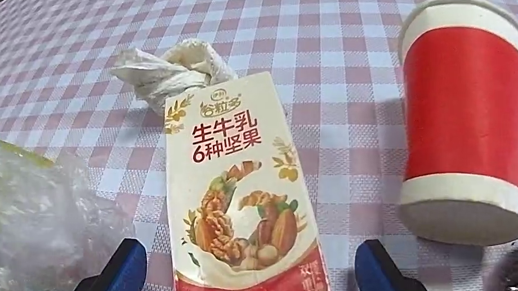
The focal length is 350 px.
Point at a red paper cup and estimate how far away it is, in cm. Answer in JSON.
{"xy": [465, 126], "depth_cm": 9.3}
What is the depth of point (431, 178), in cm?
9.5
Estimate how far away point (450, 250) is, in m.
0.12
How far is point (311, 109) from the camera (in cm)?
17.6
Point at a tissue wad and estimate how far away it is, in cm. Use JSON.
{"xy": [178, 75], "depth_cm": 17.3}
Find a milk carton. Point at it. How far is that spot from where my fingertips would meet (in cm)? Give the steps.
Where the fingertips would meet: at (250, 248), depth ≈ 12.9 cm
Milk carton: at (240, 204), depth ≈ 11.6 cm
Ahead = object depth - fingertip depth = 11.6 - 12.9 = -1.3 cm
Right of the fingertips ≈ -0.4 cm
Down from the fingertips ≈ -1.9 cm
Distance = sqrt(ahead^2 + right^2 + down^2) = sqrt((-1.3)^2 + (-0.4)^2 + (-1.9)^2) = 2.3 cm
